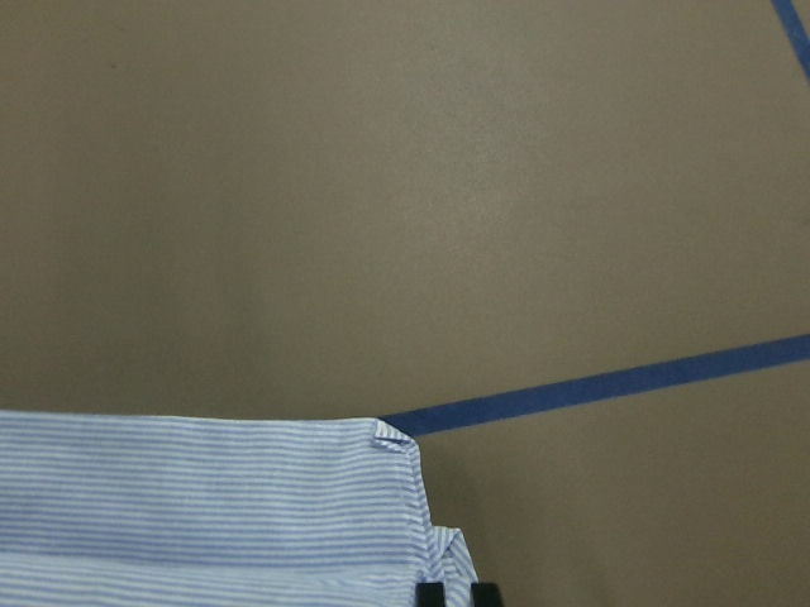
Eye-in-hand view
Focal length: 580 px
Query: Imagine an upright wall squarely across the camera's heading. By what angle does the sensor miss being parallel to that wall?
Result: 73°.
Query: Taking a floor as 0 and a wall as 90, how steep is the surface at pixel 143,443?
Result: 5°.
